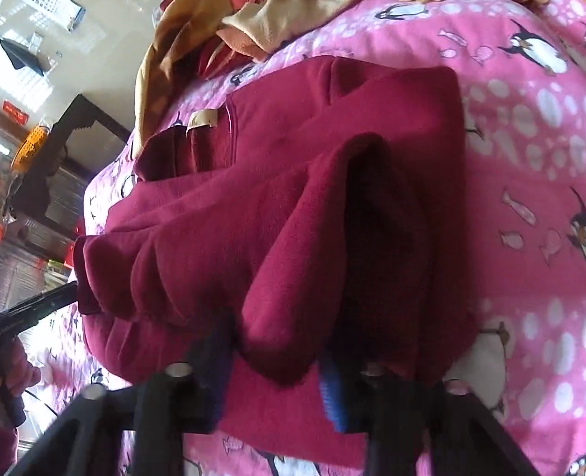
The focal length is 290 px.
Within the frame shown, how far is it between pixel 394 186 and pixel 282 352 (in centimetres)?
7.4

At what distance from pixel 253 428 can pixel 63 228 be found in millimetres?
1566

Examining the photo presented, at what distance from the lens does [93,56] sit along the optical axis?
1.052m

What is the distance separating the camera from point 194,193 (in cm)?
22.5

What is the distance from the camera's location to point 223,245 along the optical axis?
0.139m

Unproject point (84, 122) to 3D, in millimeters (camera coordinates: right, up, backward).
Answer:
(-1241, 712, -1313)

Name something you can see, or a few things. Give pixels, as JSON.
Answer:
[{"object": "dark red garment", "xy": [288, 200]}]

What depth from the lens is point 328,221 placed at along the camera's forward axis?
0.093m

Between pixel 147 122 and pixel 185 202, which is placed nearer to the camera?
pixel 185 202

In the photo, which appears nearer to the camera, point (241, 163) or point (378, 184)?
point (378, 184)

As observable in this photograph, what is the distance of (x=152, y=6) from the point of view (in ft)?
2.826

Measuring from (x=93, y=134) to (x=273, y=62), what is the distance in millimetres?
1986

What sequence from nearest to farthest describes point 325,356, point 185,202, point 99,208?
point 325,356 → point 185,202 → point 99,208

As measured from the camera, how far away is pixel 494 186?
0.121m

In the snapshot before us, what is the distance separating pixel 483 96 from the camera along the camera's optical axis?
5.34 inches

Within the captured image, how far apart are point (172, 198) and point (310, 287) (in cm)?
20.2

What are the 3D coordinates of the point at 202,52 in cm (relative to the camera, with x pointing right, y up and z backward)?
(-11.1, 23.9, -30.2)

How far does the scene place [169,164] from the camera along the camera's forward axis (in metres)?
0.267
